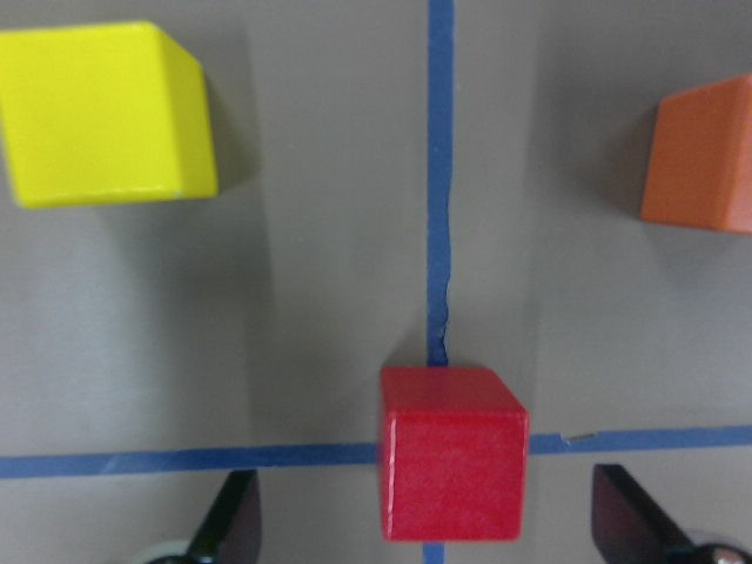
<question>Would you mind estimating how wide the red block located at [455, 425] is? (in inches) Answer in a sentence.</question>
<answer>It's about 2.0 inches across.</answer>
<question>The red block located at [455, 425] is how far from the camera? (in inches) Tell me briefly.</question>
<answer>7.2 inches, roughly.</answer>
